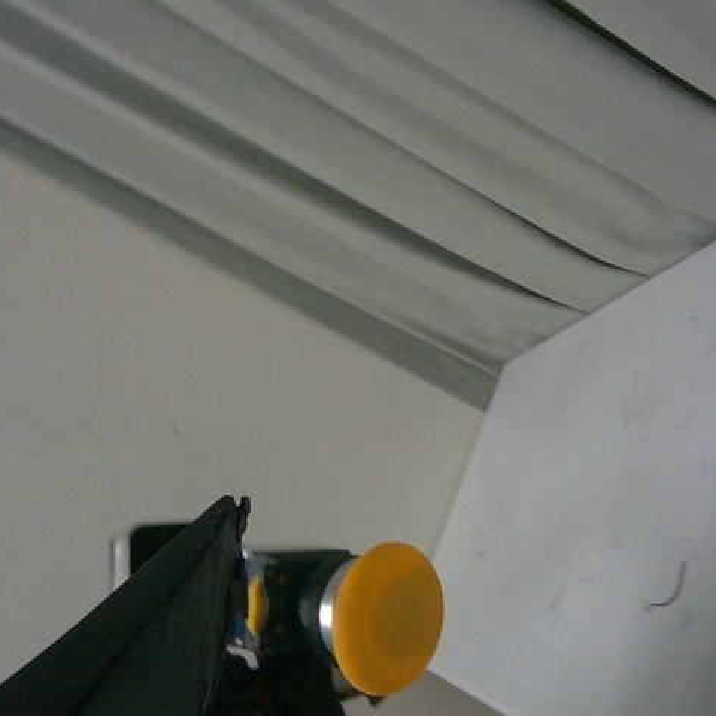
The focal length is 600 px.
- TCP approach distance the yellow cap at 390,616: 0.019m
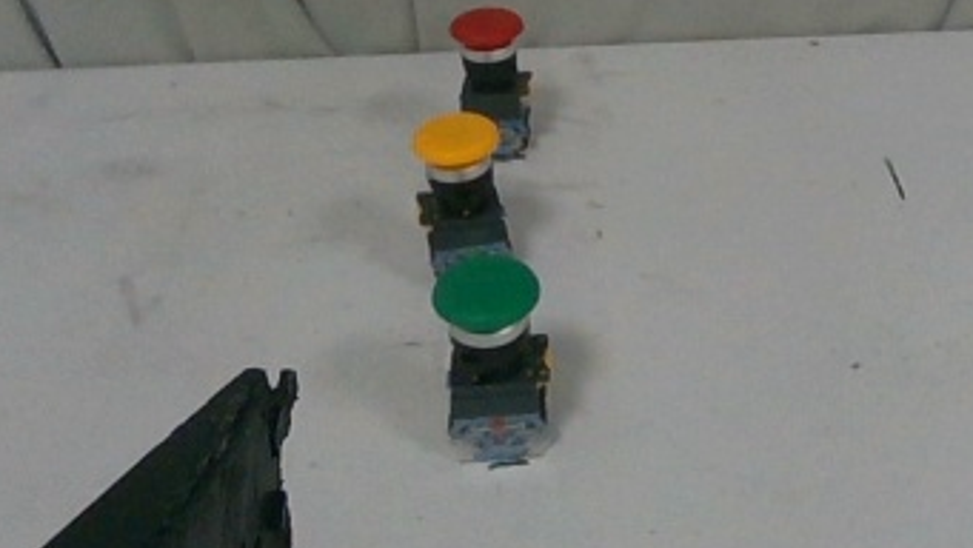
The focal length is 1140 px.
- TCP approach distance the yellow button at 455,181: 0.334m
